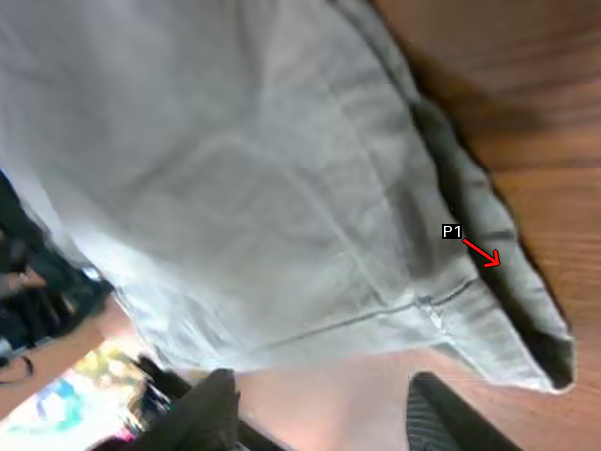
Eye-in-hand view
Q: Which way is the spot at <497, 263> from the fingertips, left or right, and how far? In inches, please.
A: Relative to the jaws, the side-to-side position of the spot at <497, 263> is 2.1 inches right.
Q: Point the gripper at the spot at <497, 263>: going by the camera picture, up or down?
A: To point right at the spot at <497, 263>, the image-frame shift for the gripper is up.
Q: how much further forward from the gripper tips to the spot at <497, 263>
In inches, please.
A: The forward offset of the spot at <497, 263> from the gripper's fingertips along the tool axis is 1.6 inches.
